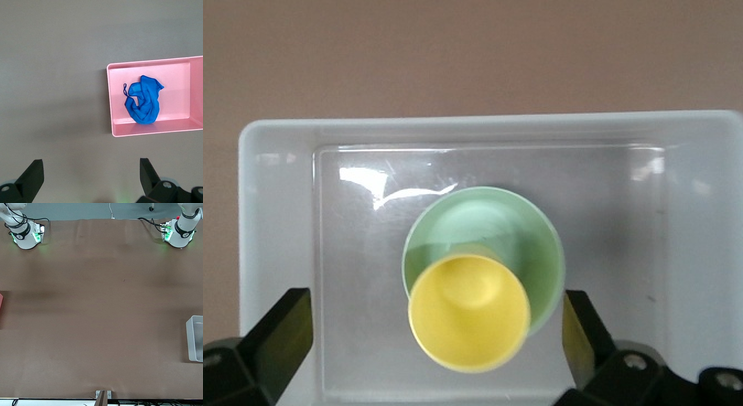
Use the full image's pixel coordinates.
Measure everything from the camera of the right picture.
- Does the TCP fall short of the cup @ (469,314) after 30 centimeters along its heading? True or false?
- False
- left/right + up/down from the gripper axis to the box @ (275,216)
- Left 12.3 centimeters; up 0.7 centimeters
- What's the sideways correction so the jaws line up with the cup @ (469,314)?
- Right 1.5 centimeters
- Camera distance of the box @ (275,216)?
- About 30.0 centimeters
